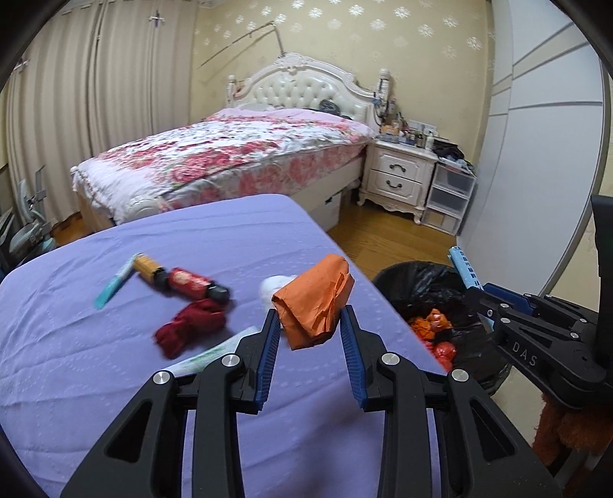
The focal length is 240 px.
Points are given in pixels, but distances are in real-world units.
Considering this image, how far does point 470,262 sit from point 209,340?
1.288 metres

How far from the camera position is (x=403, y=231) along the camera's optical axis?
63.28 inches

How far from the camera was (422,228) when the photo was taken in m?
1.682

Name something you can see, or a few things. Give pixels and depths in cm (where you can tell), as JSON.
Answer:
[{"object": "purple-covered table", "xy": [115, 383]}, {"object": "bin", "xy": [422, 280], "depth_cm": 40.0}, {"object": "crumpled orange paper", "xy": [312, 301], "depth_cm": 11.4}, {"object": "grey wardrobe door", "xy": [536, 153]}, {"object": "floral cover", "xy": [230, 153], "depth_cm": 69.7}, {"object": "teal tube", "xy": [115, 284], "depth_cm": 21.3}]

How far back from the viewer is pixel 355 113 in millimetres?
1791

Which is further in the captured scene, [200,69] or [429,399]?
[200,69]

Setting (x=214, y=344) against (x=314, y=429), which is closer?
(x=314, y=429)

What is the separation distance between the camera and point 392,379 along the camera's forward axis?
0.225 feet

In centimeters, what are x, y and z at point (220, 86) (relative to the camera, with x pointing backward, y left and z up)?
(-228.9, 116.0, 222.7)

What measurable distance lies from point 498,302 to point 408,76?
2.180 metres

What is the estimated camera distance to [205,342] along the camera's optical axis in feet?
0.594

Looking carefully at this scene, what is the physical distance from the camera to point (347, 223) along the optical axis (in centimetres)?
163.2

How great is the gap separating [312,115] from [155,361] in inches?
72.93

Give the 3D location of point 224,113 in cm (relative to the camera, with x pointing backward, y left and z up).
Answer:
(-196.9, 87.8, 148.2)

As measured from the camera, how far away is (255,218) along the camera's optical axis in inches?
13.86

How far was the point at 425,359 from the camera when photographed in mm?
176

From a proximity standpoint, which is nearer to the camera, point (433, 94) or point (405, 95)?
point (433, 94)

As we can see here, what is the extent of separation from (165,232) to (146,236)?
0.036m
